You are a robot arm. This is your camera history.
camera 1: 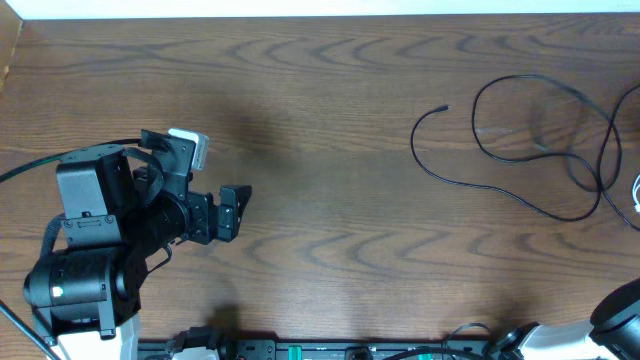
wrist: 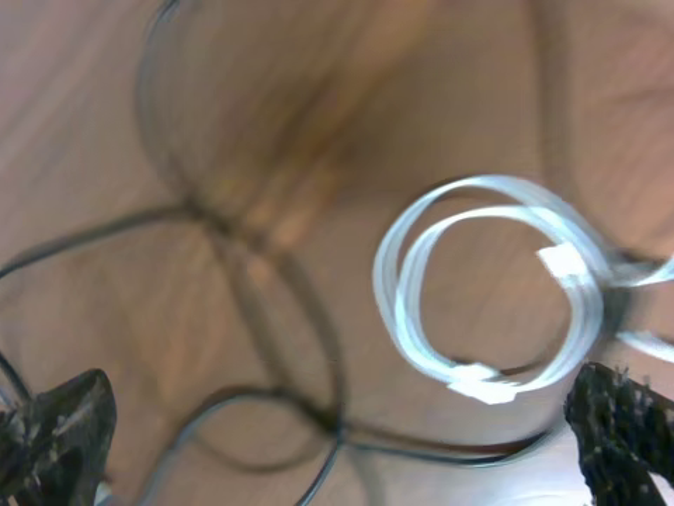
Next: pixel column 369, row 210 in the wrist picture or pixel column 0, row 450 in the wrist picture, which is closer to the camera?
pixel column 0, row 450 in the wrist picture
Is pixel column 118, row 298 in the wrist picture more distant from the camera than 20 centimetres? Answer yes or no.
yes
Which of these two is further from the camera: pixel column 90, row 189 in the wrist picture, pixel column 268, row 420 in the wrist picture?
pixel column 90, row 189 in the wrist picture
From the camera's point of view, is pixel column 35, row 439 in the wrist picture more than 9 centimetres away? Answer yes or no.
no
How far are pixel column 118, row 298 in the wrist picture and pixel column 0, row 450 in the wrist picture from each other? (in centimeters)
27.5
